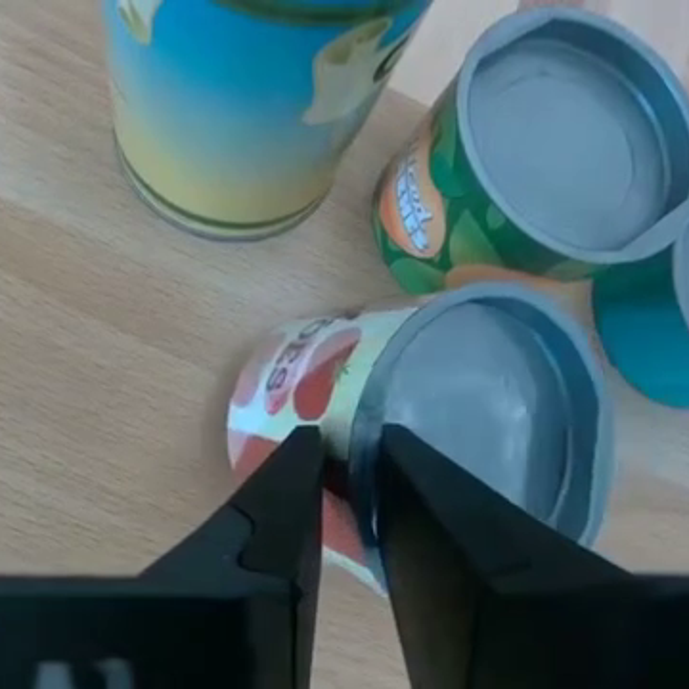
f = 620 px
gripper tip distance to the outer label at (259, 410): 2.9 cm.
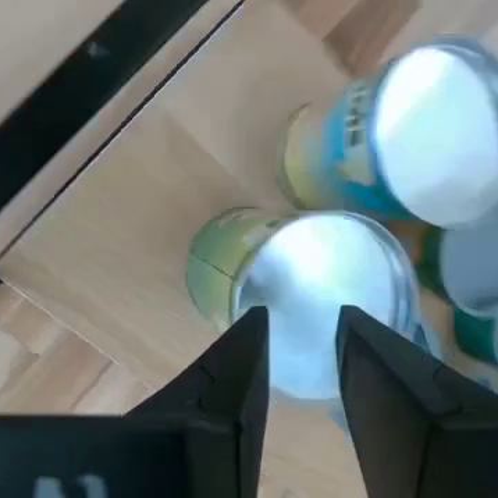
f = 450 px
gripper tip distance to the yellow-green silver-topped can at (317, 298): 3.9 cm.
